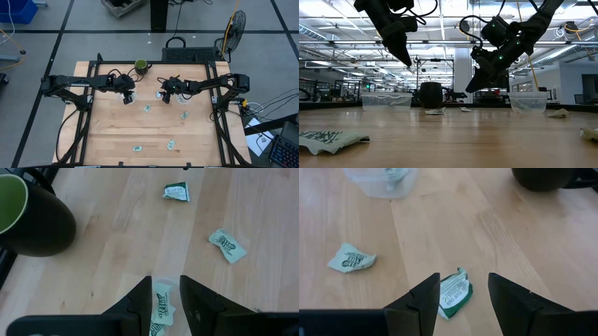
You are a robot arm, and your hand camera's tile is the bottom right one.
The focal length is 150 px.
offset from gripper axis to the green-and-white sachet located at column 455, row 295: Left: 0.4 cm and down: 4.1 cm
